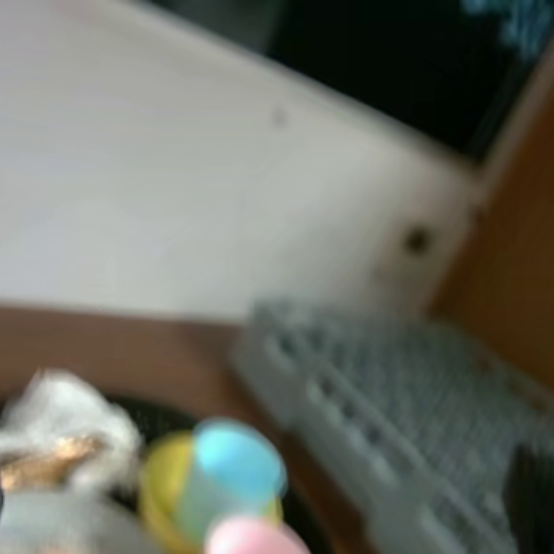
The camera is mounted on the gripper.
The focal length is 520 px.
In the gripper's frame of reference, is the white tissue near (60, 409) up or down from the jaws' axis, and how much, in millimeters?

It's 228mm down.

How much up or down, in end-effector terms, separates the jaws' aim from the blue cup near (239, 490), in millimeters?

That's 234mm down, gripper frame.

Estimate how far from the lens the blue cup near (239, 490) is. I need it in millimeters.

It's about 389mm away.

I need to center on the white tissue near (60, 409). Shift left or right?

Left, as far as I can tell.

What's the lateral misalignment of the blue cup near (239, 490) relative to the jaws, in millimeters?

That's 12mm left.

